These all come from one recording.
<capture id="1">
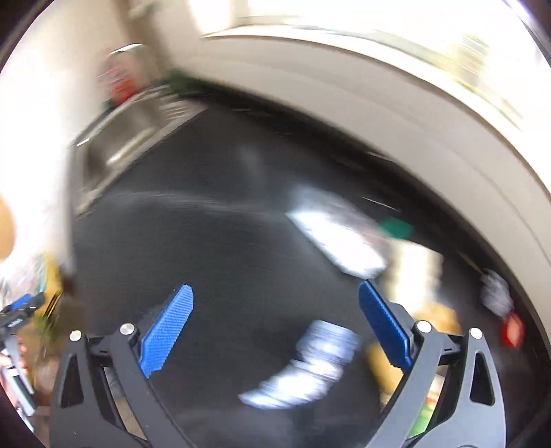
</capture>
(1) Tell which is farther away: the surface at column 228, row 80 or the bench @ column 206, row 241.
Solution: the surface at column 228, row 80
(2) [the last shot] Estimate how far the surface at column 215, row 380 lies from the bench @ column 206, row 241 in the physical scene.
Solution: 18.0 cm
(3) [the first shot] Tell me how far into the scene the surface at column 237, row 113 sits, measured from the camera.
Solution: 39.7 cm
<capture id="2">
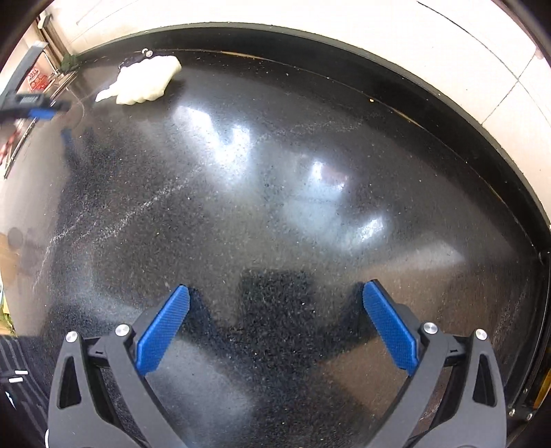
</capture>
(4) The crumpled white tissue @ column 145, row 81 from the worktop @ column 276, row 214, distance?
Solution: 20.5 cm
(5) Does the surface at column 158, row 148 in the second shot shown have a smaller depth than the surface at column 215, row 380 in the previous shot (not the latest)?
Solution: yep
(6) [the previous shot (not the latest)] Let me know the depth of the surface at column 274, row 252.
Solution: 25.5 cm
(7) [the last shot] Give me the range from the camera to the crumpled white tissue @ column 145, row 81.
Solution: 15.3 cm
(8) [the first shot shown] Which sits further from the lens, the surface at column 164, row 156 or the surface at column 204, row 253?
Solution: the surface at column 164, row 156
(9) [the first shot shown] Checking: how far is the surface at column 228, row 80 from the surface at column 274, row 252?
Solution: 44.1 cm
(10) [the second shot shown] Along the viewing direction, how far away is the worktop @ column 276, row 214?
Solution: 13.6 cm
